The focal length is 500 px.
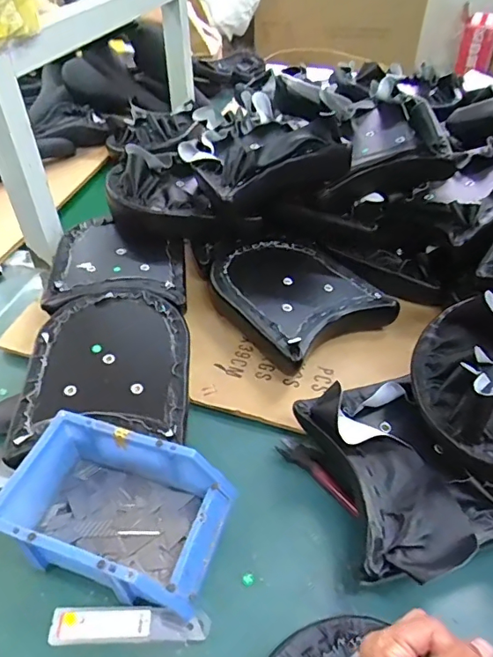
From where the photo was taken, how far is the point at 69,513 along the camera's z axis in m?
0.47

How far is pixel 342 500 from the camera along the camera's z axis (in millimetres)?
484

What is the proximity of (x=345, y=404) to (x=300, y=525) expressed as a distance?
0.405ft

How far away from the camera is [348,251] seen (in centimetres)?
70.8

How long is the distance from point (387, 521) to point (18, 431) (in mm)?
357

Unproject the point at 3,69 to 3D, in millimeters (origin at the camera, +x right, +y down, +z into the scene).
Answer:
(-281, -301, 575)

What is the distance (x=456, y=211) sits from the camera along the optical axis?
60.1 centimetres

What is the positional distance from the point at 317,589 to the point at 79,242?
0.53 m

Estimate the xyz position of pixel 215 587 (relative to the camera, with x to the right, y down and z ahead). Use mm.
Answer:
(-27, 225, 431)

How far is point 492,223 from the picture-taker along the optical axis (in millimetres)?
593

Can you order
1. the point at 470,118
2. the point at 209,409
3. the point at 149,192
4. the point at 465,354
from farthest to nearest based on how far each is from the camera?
the point at 470,118 > the point at 149,192 > the point at 209,409 > the point at 465,354

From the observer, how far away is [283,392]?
57.3 cm

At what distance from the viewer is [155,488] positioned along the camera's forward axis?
492 mm

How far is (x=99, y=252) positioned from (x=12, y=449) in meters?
0.30

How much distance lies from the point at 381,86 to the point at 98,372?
0.56 m

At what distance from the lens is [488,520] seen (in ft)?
1.37

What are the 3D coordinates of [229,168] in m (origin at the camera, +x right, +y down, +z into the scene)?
(-0.021, -0.197, 0.612)

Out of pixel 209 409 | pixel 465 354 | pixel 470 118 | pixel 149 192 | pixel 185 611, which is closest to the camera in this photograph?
pixel 185 611

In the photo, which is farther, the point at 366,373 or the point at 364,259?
the point at 364,259

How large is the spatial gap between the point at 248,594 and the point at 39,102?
1.07 meters

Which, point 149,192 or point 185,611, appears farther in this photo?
point 149,192

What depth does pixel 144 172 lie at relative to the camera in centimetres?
70.8

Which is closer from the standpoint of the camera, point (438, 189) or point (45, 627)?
point (45, 627)
